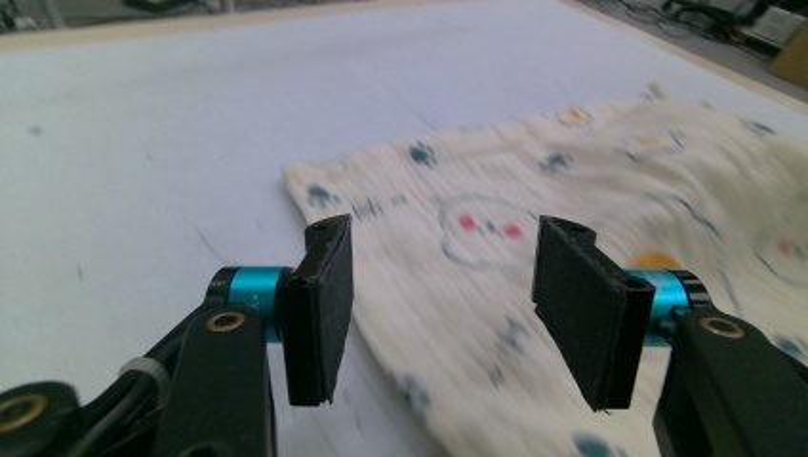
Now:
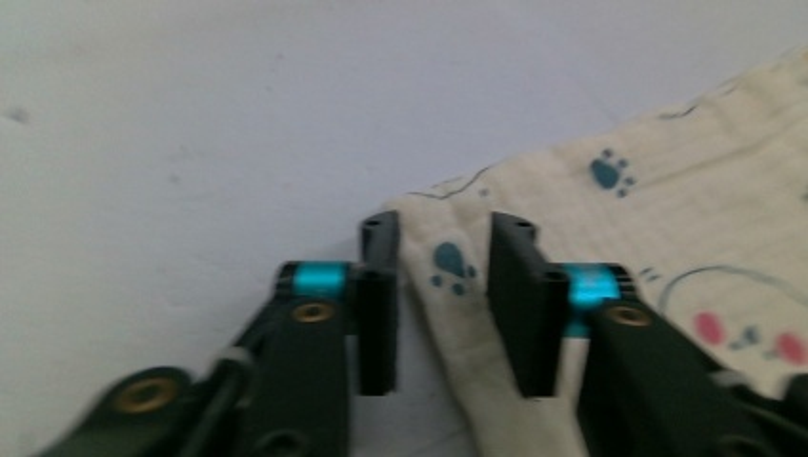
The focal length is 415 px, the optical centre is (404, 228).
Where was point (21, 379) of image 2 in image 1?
[67, 251]
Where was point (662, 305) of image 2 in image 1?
[443, 195]
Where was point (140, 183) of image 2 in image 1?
[124, 160]
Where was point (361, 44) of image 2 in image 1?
[262, 87]
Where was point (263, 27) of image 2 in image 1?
[196, 80]
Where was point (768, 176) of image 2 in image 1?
[507, 138]
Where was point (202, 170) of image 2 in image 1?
[165, 152]
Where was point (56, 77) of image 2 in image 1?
[54, 110]
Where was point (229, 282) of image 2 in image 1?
[190, 202]
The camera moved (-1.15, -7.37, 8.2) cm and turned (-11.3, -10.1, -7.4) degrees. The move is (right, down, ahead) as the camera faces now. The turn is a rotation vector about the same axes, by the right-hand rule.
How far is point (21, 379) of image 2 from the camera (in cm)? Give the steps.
Match in image 1: (67, 251)
Lens distortion: small
Corrected for the turn = (67, 251) rotated by (11.3, 10.1, 7.4) degrees = (174, 136)
Parallax in y = 136 − 379 = -243 px
Pixels from centre = 136 − 228 = -92 px
Depth = (focal length × move down − pixels from centre × move ahead) / parallax = (415 × (-7.37) − (-92) × 8.2) / (-243) = (-3058.55 − (-754.4)) / (-243) = -2304.15 / (-243) = 9.5 cm
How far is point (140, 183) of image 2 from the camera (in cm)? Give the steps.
Match in image 1: (124, 160)
Lens distortion: small
Corrected for the turn = (124, 160) rotated by (11.3, 10.1, 7.4) degrees = (223, 52)
Parallax in y = 52 − 183 = -131 px
Pixels from centre = 52 − 228 = -176 px
Depth = (focal length × move down − pixels from centre × move ahead) / parallax = (415 × (-7.37) − (-176) × 8.2) / (-131) = (-3058.55 − (-1443.2)) / (-131) = -1615.35 / (-131) = 12.3 cm
